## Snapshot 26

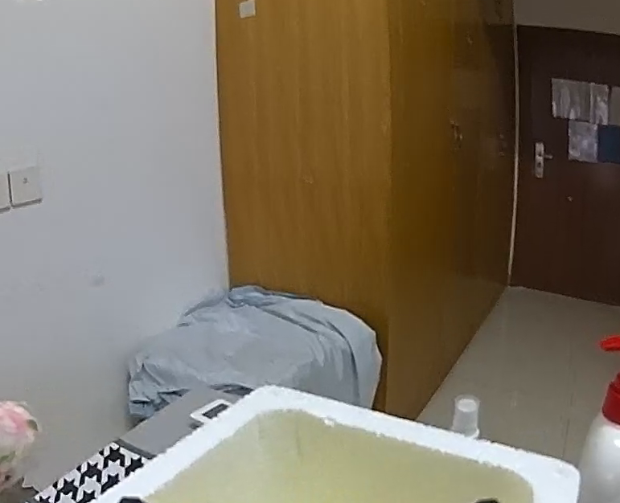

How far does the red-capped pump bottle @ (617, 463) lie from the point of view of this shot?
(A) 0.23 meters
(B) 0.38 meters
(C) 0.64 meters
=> (A)
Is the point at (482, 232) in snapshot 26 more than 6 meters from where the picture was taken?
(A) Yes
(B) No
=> (B)
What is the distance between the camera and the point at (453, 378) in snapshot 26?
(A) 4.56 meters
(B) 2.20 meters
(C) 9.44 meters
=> (B)
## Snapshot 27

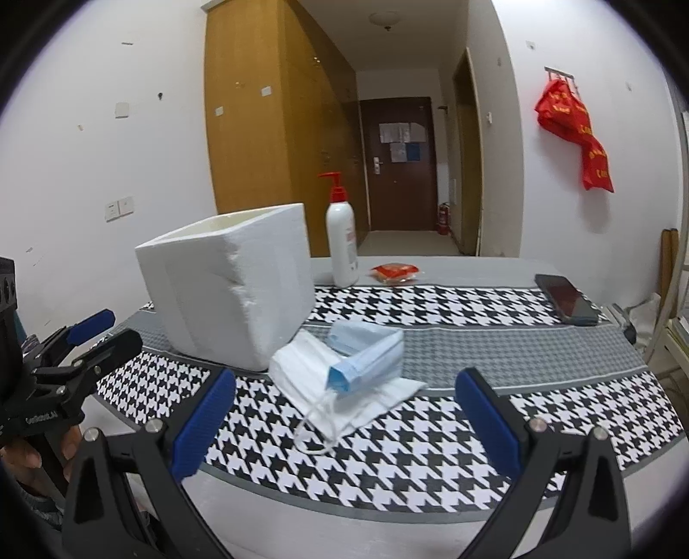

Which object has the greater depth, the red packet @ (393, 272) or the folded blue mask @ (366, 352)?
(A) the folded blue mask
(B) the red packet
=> (B)
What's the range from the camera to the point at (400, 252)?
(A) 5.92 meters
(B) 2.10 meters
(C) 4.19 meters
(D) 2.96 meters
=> (D)
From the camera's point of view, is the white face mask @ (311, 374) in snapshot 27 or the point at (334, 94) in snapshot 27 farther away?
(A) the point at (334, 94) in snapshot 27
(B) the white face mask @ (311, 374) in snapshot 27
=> (A)
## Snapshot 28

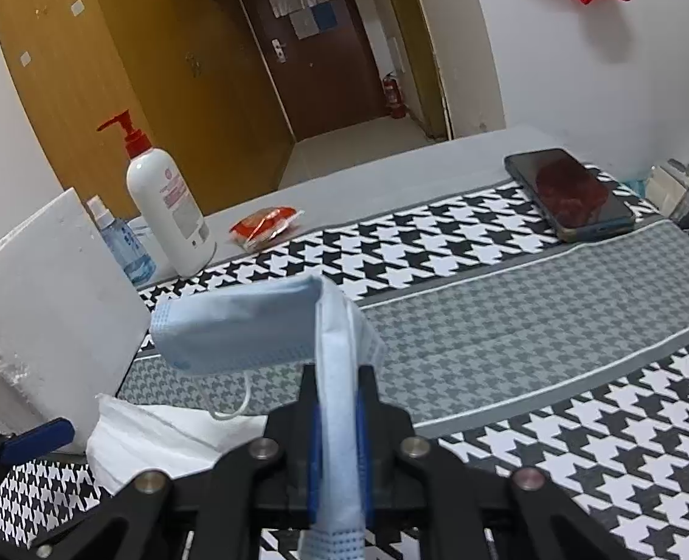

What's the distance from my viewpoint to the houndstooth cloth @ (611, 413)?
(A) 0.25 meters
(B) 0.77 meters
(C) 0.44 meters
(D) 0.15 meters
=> (D)
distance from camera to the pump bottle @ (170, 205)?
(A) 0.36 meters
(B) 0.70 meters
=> (A)
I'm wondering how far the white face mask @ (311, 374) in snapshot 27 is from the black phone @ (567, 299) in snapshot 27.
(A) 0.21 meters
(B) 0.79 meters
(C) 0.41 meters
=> (C)
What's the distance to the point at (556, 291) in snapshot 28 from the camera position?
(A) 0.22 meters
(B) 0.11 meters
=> (A)
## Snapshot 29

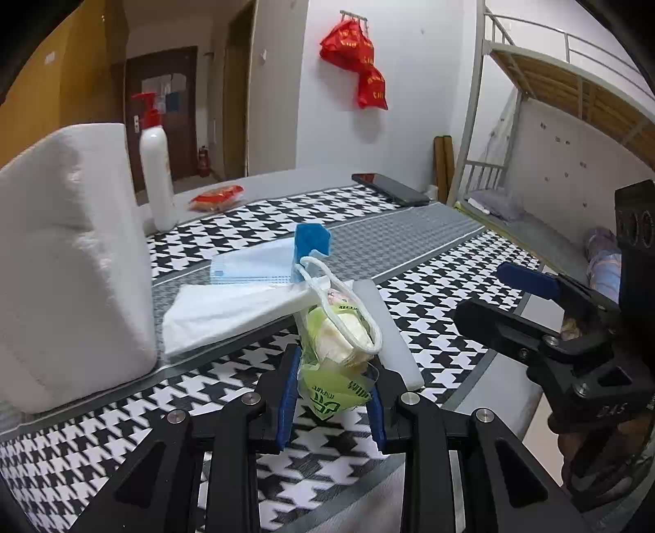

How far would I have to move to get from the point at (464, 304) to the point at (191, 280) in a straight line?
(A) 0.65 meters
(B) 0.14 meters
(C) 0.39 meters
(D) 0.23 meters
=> (D)
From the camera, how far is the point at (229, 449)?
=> 0.05 meters
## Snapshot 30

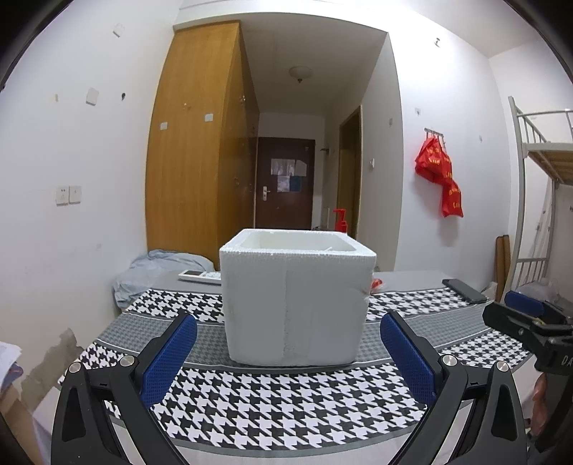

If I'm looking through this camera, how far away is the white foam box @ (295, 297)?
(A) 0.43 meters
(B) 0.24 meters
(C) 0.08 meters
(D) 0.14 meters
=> (B)
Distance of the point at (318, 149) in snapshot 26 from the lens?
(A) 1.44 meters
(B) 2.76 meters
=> (A)
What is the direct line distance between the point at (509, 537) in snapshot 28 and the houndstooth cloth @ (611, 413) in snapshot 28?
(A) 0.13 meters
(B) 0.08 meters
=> (A)
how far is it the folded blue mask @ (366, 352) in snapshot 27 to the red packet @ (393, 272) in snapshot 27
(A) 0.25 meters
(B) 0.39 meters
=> (A)
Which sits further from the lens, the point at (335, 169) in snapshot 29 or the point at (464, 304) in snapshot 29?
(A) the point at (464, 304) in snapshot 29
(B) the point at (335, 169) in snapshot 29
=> (B)
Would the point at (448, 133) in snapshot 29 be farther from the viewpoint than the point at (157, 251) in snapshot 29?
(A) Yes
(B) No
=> (A)
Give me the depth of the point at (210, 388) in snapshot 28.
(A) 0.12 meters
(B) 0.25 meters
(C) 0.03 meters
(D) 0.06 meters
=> (B)
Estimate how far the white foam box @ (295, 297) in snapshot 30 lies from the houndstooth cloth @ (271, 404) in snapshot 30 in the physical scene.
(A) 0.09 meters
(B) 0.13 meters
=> (B)
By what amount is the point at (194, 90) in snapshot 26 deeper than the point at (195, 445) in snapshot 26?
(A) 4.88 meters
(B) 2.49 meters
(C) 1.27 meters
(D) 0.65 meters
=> (C)
